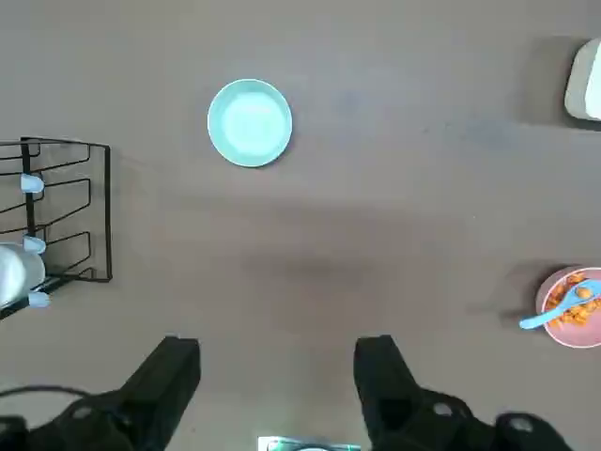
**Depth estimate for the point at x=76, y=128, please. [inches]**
22.0

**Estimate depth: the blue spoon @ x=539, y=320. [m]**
0.559

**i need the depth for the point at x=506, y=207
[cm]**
57.7

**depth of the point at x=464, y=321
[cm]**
62.8

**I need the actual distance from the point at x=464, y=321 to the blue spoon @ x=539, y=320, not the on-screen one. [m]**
0.112

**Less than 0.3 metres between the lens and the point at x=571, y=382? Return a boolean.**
false

